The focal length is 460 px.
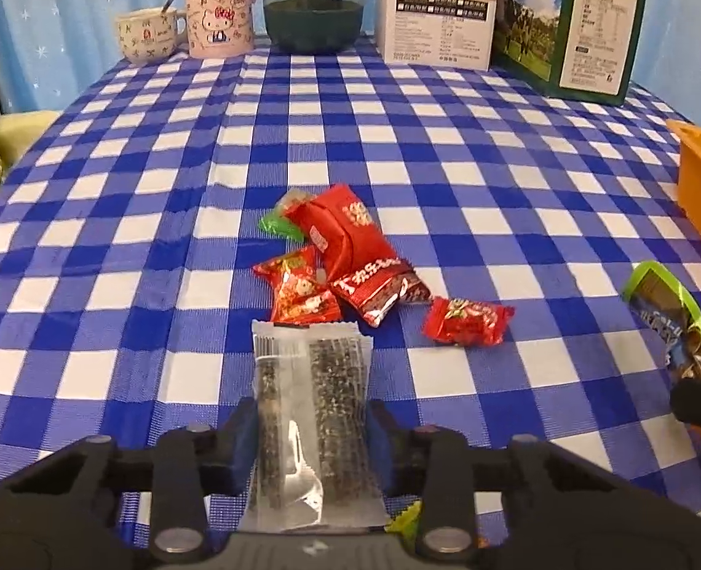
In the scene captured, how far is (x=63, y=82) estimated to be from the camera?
2.909ft

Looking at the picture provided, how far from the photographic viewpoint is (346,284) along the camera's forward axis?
0.22m

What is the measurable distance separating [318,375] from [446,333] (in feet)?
0.24

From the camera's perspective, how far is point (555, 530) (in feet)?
0.19

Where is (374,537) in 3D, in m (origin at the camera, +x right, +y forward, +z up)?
(0.004, 0.060, -0.037)

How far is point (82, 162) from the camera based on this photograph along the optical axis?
0.32 metres

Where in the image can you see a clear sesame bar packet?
[310,400]

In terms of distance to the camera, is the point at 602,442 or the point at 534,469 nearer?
the point at 534,469

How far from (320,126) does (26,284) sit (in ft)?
0.82

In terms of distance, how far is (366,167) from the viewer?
1.041 ft

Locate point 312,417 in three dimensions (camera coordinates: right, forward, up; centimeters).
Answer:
(-1.2, 14.3, -4.3)

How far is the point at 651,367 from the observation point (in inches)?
8.06

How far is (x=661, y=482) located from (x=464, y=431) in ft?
0.33

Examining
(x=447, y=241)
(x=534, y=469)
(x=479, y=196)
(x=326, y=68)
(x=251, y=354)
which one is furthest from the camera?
(x=326, y=68)

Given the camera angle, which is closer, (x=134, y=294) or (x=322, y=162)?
(x=134, y=294)

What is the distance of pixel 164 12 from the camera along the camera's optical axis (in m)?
0.47

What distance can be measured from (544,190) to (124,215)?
0.964ft

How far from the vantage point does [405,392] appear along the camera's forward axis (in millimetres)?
192
